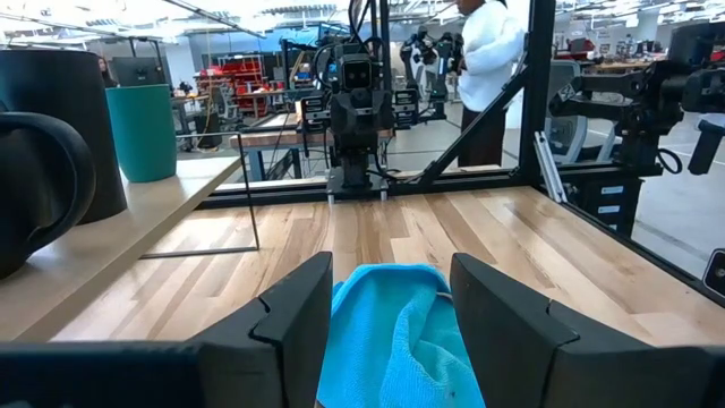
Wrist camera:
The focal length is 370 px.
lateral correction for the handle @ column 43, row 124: left
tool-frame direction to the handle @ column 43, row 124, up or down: up
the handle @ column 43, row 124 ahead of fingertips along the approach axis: 0.111 metres
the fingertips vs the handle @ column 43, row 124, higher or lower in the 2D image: lower
